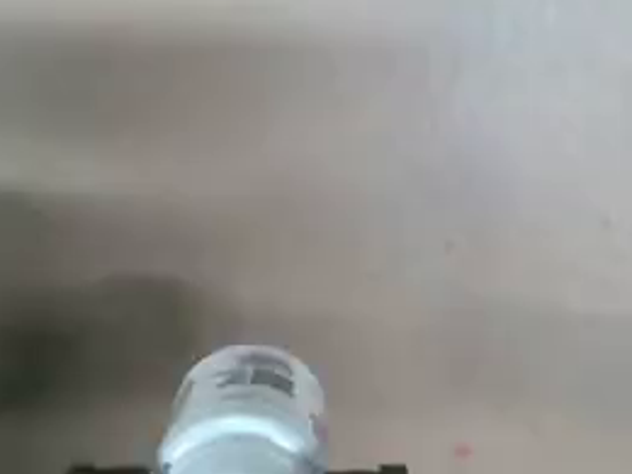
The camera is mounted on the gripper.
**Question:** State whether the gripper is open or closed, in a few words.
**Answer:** Partly open, around an object

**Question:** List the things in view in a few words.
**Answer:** White cylindrical container, dark gripper tips, pale surface

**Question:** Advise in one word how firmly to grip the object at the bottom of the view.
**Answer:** Gently

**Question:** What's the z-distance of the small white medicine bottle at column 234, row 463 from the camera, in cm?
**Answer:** Somewhere near 13.4 cm.

